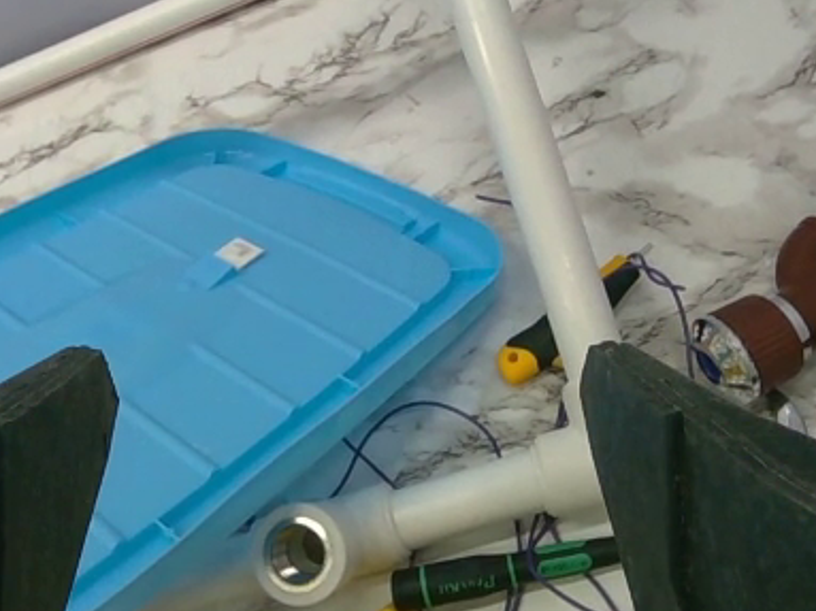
> Should an alarm that triggers when the blue lid @ (263, 288) is left of the gripper in the camera view stay silent?
No.
> Turn this photo 90° to the right: does the green pen @ (425, 586) end up above or below the blue lid @ (263, 288)?
Below.
